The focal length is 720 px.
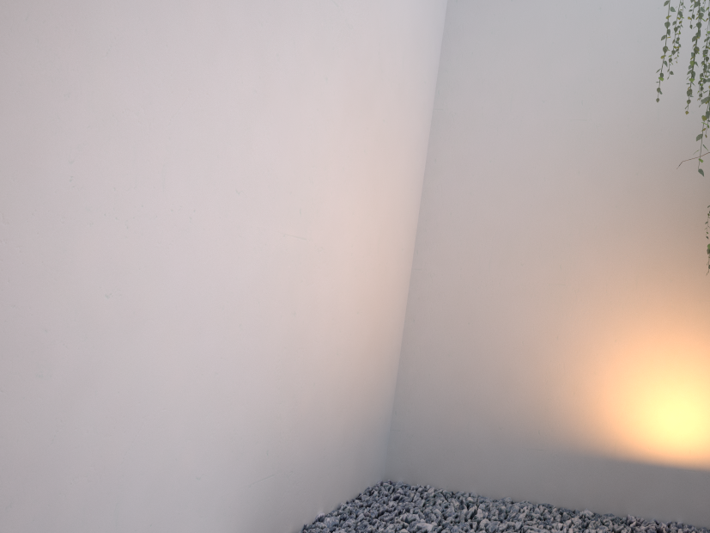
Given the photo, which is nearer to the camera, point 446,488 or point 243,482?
point 243,482

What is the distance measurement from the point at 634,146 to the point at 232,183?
2.19 m

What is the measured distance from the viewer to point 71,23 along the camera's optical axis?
5.81ft

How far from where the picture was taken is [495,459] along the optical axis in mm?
3716

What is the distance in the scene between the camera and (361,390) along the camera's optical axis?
350 centimetres

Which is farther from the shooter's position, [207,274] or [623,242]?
[623,242]

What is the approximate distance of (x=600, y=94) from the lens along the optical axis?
369 cm

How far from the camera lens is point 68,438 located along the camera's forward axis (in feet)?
6.14

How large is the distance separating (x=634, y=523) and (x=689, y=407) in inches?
25.3

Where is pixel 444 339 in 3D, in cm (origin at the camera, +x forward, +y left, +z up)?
(389, -48, -39)

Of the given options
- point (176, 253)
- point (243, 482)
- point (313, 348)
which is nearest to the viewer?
point (176, 253)

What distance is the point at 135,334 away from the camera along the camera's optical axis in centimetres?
204

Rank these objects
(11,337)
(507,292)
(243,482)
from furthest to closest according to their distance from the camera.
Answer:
1. (507,292)
2. (243,482)
3. (11,337)

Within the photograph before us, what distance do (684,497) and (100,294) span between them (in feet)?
9.37

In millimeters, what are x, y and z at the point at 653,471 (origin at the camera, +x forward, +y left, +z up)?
(3397, -1509, -1045)

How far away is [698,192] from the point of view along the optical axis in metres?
3.44

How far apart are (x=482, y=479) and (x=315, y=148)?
1.98 metres

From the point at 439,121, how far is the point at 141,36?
227 cm

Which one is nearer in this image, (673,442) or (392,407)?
(673,442)

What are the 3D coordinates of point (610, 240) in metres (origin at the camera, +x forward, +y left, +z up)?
(3.59, -1.31, 0.15)

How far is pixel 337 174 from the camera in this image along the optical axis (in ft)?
9.93

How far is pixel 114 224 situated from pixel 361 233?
1485 mm

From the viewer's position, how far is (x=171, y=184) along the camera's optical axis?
83.2 inches
